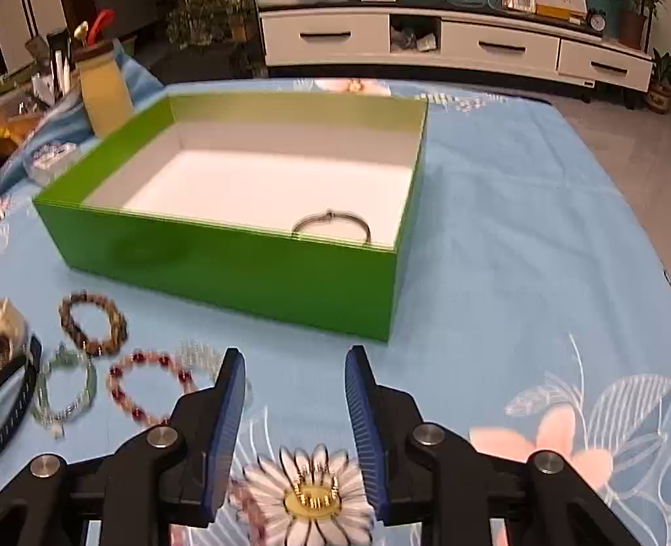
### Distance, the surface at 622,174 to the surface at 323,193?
roughly 1.470 m

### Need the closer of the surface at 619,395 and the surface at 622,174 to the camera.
the surface at 619,395

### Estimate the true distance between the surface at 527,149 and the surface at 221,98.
roughly 0.337 m

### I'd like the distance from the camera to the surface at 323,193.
roughly 0.350 m

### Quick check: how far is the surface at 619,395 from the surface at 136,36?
roughly 3.836 m

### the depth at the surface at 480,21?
roughly 1.498 m

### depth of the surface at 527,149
roughly 0.406 m

